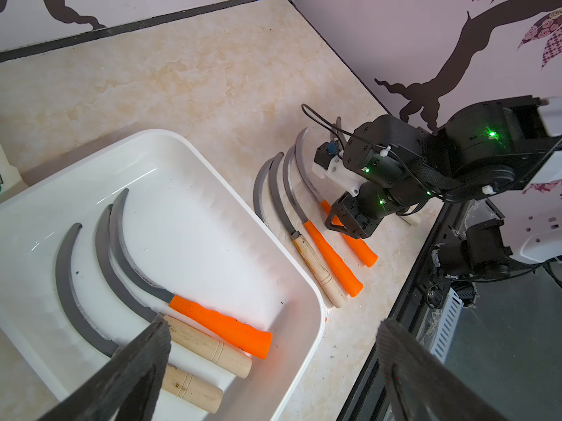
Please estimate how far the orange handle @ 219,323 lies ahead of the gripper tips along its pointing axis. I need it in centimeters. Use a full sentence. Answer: The fingertips would come level with the orange handle @ 219,323 after a forward move of 15.0cm.
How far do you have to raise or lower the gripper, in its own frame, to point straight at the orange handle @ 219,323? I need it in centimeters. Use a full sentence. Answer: In the gripper's frame, the vertical correction needed to align with the orange handle @ 219,323 is 19.2cm down.
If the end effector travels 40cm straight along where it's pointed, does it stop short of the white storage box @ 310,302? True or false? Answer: false
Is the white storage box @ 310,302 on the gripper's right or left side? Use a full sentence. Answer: With the gripper as reference, the white storage box @ 310,302 sits to the right.
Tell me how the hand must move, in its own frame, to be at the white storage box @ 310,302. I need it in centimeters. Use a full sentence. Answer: Using the gripper's own axes, the move from the fingertips to the white storage box @ 310,302 is 5.6cm right, 18.0cm down and 17.3cm forward.
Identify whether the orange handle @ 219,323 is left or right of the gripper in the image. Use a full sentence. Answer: The lateral correction needed for the orange handle @ 219,323 is to the left.
